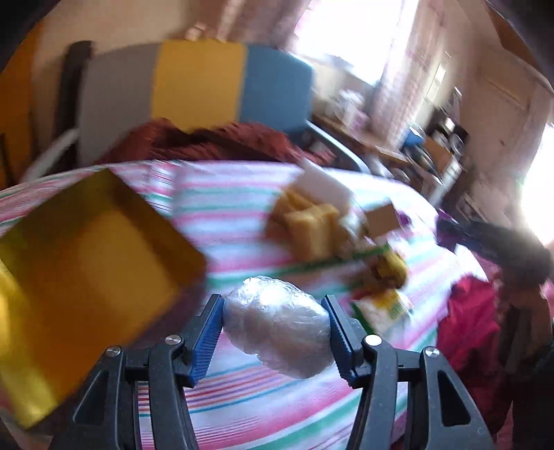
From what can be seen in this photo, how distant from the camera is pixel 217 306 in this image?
0.099 m

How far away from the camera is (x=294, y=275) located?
0.890 ft

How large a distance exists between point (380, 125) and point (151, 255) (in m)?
1.691

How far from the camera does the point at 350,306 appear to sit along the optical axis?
0.254 m

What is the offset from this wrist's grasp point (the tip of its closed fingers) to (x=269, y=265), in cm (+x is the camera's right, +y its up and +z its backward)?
(-0.4, 0.5, -14.1)

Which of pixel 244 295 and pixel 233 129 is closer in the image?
pixel 244 295

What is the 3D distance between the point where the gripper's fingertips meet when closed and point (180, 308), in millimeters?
89

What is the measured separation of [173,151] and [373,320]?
53.9 cm

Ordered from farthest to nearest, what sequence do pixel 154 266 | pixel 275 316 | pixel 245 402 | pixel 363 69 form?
pixel 363 69 > pixel 154 266 > pixel 245 402 > pixel 275 316

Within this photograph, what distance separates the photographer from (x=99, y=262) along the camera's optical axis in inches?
7.92

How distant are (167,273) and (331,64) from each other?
5.097 feet

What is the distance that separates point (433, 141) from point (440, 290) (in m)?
2.120

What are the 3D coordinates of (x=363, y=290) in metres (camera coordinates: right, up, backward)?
(0.130, -0.069, -0.281)

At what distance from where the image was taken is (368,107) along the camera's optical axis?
4.276 feet

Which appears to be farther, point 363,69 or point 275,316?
point 363,69

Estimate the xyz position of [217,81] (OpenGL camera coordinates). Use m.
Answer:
(-0.231, 0.682, -0.693)

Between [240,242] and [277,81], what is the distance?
0.903 metres

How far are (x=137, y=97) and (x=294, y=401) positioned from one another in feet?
3.405

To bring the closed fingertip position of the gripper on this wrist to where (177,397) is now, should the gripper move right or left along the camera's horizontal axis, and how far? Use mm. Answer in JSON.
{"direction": "left", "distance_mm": 27}

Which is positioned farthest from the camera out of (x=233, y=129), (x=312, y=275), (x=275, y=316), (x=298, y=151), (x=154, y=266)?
(x=298, y=151)

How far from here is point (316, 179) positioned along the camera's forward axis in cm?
31.2

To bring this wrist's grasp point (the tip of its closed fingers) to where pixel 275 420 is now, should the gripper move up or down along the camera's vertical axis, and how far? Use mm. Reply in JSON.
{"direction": "down", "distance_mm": 122}

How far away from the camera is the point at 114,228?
238 millimetres

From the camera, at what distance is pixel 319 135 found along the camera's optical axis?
0.919m

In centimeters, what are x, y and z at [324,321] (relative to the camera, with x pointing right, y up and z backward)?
(2.4, -3.7, -9.3)

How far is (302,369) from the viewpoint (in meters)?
0.089

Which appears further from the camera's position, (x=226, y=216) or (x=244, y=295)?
(x=226, y=216)
